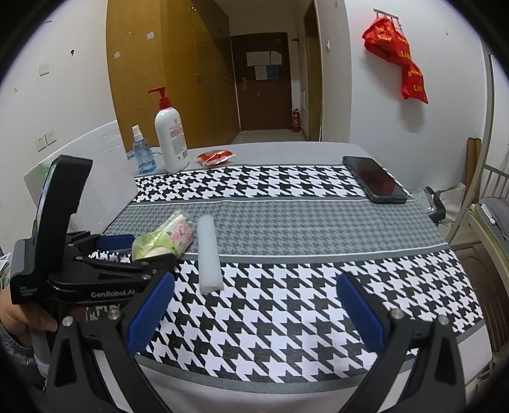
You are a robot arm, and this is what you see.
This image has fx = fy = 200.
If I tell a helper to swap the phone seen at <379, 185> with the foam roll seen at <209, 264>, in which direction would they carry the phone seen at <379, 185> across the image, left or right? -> left
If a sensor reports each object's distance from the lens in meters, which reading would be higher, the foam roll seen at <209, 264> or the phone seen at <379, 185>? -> the phone
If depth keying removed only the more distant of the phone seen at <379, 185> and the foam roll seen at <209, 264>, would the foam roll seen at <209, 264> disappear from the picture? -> no
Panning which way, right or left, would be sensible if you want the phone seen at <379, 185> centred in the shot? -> right
